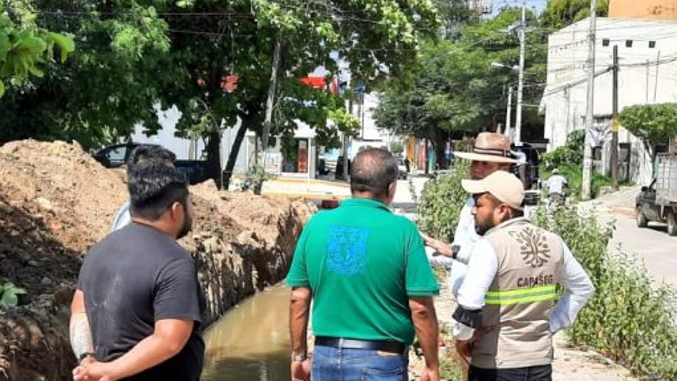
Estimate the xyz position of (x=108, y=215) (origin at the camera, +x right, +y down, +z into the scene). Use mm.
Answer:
(-3237, 367, 14336)

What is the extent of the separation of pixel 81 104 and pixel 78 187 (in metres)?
6.87

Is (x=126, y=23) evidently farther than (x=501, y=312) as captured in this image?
Yes

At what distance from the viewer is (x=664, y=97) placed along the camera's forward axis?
152 feet

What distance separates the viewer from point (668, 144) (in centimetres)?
3970

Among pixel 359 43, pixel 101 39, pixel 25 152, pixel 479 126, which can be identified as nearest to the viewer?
pixel 25 152

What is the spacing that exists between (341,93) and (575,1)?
2868 cm

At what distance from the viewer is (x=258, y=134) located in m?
30.2

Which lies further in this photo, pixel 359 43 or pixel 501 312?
pixel 359 43

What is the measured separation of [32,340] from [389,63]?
2244 cm

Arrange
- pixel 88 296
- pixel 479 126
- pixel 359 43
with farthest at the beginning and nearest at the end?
1. pixel 479 126
2. pixel 359 43
3. pixel 88 296

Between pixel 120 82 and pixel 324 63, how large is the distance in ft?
29.2

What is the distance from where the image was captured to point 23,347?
781 centimetres

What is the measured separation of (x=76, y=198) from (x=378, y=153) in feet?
36.6

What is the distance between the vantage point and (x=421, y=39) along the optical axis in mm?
30332

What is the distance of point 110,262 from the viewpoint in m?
3.60

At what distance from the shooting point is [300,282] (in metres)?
4.01

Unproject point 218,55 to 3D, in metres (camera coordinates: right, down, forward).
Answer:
(-3.20, -3.62, 27.29)

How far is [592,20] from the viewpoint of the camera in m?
37.5

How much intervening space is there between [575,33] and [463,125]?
44.6 ft

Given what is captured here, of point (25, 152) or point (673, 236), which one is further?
point (673, 236)

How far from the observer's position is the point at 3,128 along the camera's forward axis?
21.1 meters

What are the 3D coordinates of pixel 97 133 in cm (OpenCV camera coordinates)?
(-532, -125, 2263)
